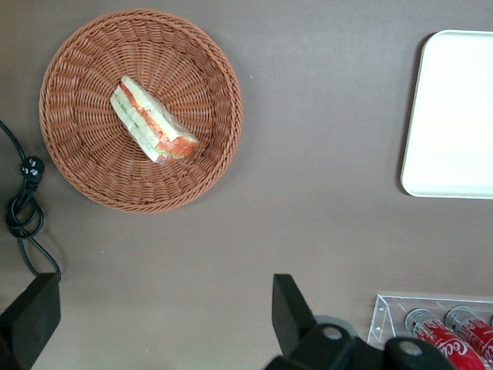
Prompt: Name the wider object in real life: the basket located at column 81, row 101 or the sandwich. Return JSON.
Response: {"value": "basket"}

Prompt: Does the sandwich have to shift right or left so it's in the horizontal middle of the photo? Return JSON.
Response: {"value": "right"}

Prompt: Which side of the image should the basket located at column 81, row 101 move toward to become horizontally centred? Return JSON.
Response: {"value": "right"}

